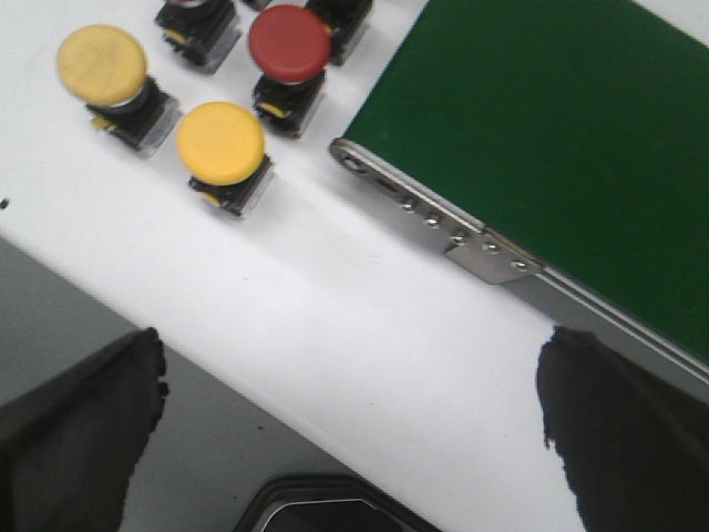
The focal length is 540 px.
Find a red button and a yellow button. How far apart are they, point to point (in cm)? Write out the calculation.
Red button: at (289, 39), depth ~ 25.2 cm
Yellow button: at (102, 63), depth ~ 24.0 cm
Offset across the image ~ 8.2 cm
Depth offset = 25.2 - 24.0 = 1.2 cm
Straight-line distance = sqrt(offset across the image**2 + depth offset**2) = sqrt(8.2**2 + 1.2**2) = 8.3 cm
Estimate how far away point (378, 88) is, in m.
0.26
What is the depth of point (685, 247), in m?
0.26
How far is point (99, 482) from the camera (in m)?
0.08
